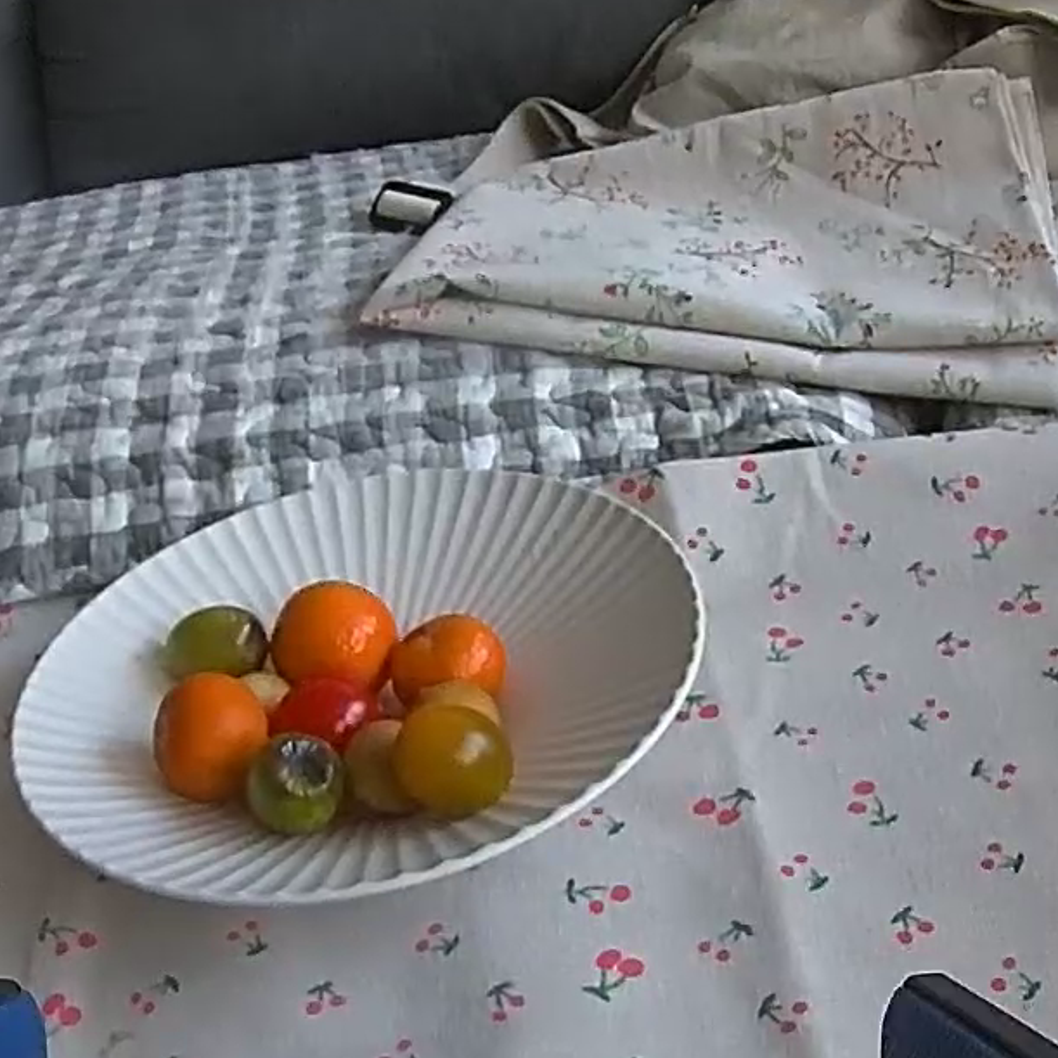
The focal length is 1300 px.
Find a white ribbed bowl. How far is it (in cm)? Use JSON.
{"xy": [605, 591], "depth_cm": 41.2}
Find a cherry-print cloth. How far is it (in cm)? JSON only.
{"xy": [986, 729], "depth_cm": 36.5}
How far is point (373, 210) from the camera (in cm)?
71.8
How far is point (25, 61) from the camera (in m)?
0.931
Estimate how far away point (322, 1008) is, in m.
0.331
